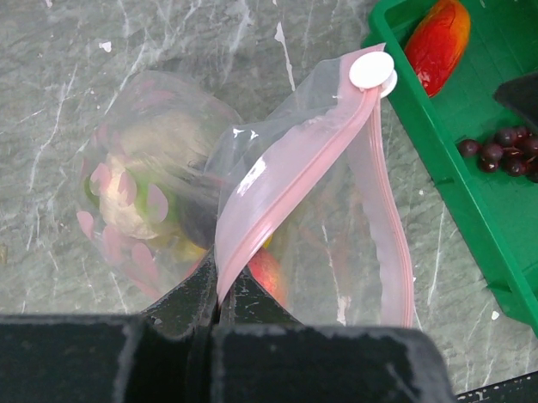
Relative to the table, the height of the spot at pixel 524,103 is 14.7 cm.
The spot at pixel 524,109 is 14.7 cm above the table.
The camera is 37.5 cm above the table.
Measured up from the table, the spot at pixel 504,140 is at 3.8 cm.
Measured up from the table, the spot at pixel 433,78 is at 4.2 cm.
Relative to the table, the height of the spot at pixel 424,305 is 0.0 cm.
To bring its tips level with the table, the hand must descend 22.5 cm.
